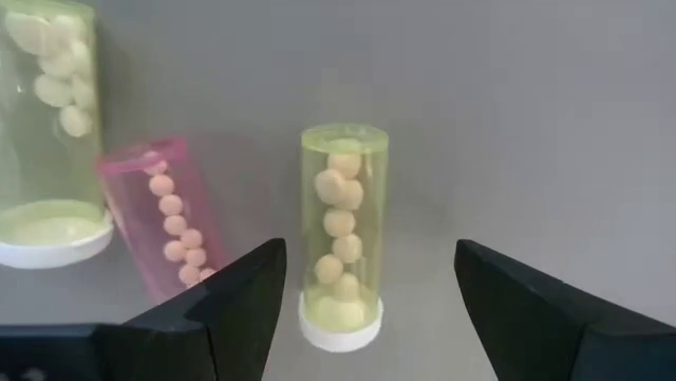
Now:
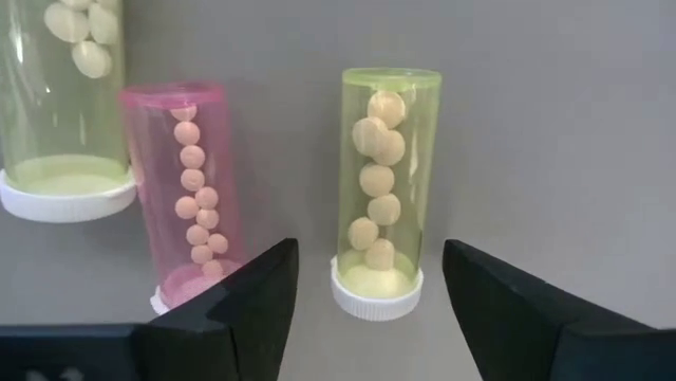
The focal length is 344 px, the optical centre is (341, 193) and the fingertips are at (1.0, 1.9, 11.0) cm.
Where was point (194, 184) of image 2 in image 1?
[177, 229]
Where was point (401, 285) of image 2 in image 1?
[365, 314]
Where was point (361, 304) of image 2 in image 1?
[326, 335]
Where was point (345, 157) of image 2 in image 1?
[307, 204]
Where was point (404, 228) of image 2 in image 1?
[365, 263]
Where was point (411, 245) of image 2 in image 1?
[372, 278]
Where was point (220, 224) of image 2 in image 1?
[208, 260]
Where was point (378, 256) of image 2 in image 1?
[344, 288]
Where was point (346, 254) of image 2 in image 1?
[314, 288]
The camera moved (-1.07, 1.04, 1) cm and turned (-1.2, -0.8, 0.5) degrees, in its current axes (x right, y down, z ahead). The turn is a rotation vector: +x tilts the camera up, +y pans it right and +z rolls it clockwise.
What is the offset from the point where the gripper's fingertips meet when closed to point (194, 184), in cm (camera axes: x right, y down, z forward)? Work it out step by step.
In image 1: (177, 229)
Lens distortion: small
Without the rotation = (177, 229) rotated by (1.2, 0.8, -0.5) degrees = (183, 223)
Parallax in y = 223 - 184 = 39 px
Pixels from centre = 223 - 193 = 30 px
Depth = (focal length * move down - pixels from centre * move ahead) / parallax = (344 * 1.04 - 30 * 1) / 39 = (357.76 - 30) / 39 = 327.76 / 39 = 8.4 cm
Right of the camera = (x - centre x) * depth / focal length = (194 - 341) * 8.4 / 344 = -3.6 cm
Down from the camera = (y - centre y) * depth / focal length = (184 - 193) * 8.4 / 344 = -0.2 cm
From the fingertips = (right, down, depth) - fingertips = (-3.6, -0.2, 8.4) - (1.0, 1.9, 11.0) = (-4.6, -2.1, -2.6) cm
Between the fingers? no
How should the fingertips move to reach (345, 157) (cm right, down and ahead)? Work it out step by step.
In image 1: (307, 204)
Lens distortion: small
Without the rotation = (307, 204) rotated by (1.2, 0.8, -0.5) degrees = (312, 197)
Parallax in y = 197 - 157 = 40 px
Pixels from centre = 197 - 193 = 4 px
Depth = (focal length * move down - pixels from centre * move ahead) / parallax = (344 * 1.04 - 4 * 1) / 40 = (357.76 - 4) / 40 = 353.76 / 40 = 8.8 cm
Right of the camera = (x - centre x) * depth / focal length = (345 - 341) * 8.8 / 344 = 0.1 cm
Down from the camera = (y - centre y) * depth / focal length = (157 - 193) * 8.8 / 344 = -0.9 cm
From the fingertips = (right, down, depth) - fingertips = (0.1, -0.9, 8.8) - (1.0, 1.9, 11.0) = (-0.9, -2.8, -2.2) cm
Between the fingers? no
